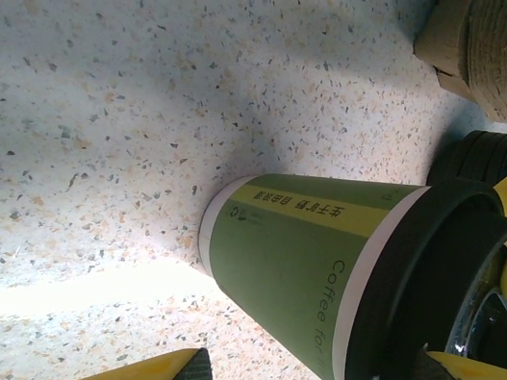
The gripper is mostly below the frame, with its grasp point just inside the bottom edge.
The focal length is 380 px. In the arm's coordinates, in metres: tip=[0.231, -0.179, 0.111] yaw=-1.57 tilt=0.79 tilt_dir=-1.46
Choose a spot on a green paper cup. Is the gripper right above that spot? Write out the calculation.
Green paper cup: pixel (289, 260)
Going straight down, the gripper lands at: (147, 246)
Offset right in the picture ~ 0.019 m
Offset up in the picture ~ 0.012 m (as if seen from straight overhead; perspective puts the point's pixel below the landing spot)
Picture right, in the arm's axes = (cos(yaw), sin(yaw)) = (cos(-1.57), sin(-1.57)) = (0.001, -1.000)
Picture up, in the arm's axes = (-sin(yaw), cos(yaw)) = (1.000, 0.001)
Move = offset right * picture right + offset up * picture up = 0.019 * (0.001, -1.000) + 0.012 * (1.000, 0.001) = (0.012, -0.019) m
New position = tip + move = (0.231, -0.179) + (0.012, -0.019) = (0.243, -0.198) m
Distance to move = sqrt(0.012**2 + (-0.019)**2) = 0.022 m
Lined up (within 0.02 m)? 0.022 >= 0.02, so no
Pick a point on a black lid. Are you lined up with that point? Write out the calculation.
Black lid: pixel (423, 289)
Going straight down, the gripper lands at: (147, 246)
Offset right in the picture ~ 0.027 m
Offset up in the picture ~ 0.016 m (as if seen from straight overhead; perspective puts the point's pixel below the landing spot)
Picture right, in the arm's axes = (cos(yaw), sin(yaw)) = (cos(-1.57), sin(-1.57)) = (0.001, -1.000)
Picture up, in the arm's axes = (-sin(yaw), cos(yaw)) = (1.000, 0.001)
Move = offset right * picture right + offset up * picture up = 0.027 * (0.001, -1.000) + 0.016 * (1.000, 0.001) = (0.016, -0.027) m
New position = tip + move = (0.231, -0.179) + (0.016, -0.027) = (0.247, -0.206) m
Distance to move = sqrt(0.016**2 + (-0.027)**2) = 0.031 m
Lined up (within 0.02 m)? 0.031 >= 0.02, so no
